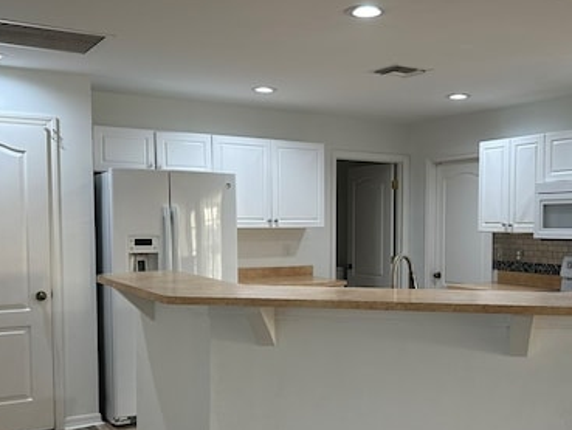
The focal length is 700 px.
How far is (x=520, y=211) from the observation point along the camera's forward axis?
5087 mm

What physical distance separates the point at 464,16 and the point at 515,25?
30 centimetres

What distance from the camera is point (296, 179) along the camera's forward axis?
5710 millimetres

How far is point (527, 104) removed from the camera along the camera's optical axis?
5.41m

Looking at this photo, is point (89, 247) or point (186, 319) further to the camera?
point (89, 247)

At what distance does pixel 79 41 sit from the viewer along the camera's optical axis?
147 inches

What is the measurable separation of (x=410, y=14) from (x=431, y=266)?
3.56 meters

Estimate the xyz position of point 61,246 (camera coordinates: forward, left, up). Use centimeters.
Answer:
(462, 143, -20)

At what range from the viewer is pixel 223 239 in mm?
5013

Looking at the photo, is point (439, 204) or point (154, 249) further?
point (439, 204)

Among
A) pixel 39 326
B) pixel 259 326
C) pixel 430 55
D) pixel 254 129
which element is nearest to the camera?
pixel 259 326

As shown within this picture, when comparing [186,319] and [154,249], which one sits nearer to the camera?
[186,319]

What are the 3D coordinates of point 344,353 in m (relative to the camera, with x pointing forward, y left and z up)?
(2.82, -0.24, -0.56)

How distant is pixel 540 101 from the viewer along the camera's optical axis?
17.4ft

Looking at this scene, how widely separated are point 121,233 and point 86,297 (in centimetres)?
50

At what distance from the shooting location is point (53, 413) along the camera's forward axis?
4.59 m

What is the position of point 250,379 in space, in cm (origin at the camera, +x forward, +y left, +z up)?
(293, 15, -69)

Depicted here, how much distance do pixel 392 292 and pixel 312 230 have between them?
3.34 m

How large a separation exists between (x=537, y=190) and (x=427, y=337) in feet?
8.47

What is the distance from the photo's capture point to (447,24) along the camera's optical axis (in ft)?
10.6

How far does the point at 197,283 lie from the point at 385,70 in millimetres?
1880

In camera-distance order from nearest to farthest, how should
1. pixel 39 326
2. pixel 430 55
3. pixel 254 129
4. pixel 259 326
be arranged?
pixel 259 326
pixel 430 55
pixel 39 326
pixel 254 129

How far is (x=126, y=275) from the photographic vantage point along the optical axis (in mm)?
3672
